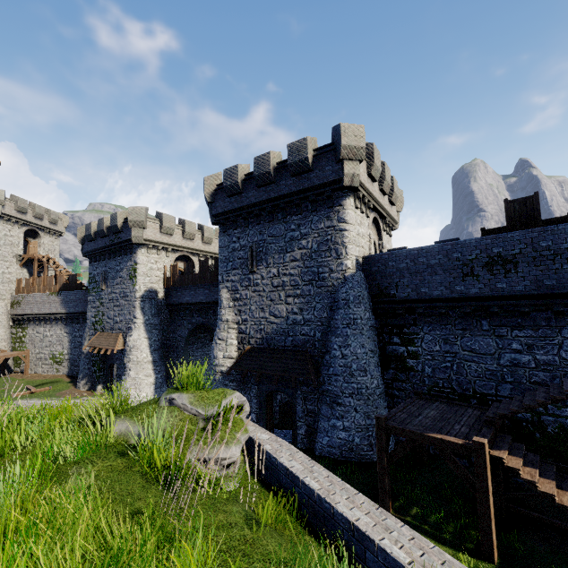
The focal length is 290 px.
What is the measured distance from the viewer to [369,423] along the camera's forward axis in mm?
13530

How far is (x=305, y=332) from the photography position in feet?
53.2

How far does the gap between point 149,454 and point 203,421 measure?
1.27m

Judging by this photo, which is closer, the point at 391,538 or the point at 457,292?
the point at 391,538

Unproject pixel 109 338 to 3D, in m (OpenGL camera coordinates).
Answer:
(-16.54, -5.13, -27.18)

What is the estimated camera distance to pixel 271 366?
16.5 m

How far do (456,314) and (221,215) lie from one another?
1528cm

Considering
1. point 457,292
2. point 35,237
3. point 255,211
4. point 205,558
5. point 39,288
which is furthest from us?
point 35,237

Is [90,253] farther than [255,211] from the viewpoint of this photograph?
Yes

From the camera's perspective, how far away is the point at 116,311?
27535 mm

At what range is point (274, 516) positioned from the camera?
146 inches

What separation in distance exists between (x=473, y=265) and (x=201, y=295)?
20.2m

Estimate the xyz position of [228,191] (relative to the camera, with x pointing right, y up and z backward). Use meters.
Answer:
(-3.72, 6.16, -19.03)

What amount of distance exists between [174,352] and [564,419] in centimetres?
2700

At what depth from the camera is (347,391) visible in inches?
546

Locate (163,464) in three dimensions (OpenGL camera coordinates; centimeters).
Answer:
(-199, -298, -472)

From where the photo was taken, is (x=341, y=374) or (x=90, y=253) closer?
(x=341, y=374)

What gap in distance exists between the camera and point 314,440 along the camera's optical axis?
15.5 meters

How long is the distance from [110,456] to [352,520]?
4.25 meters

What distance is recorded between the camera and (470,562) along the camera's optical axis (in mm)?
7925

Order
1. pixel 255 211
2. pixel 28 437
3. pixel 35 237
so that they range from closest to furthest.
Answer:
pixel 28 437
pixel 255 211
pixel 35 237

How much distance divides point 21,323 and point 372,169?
1800 inches

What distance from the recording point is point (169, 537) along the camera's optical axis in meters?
3.44
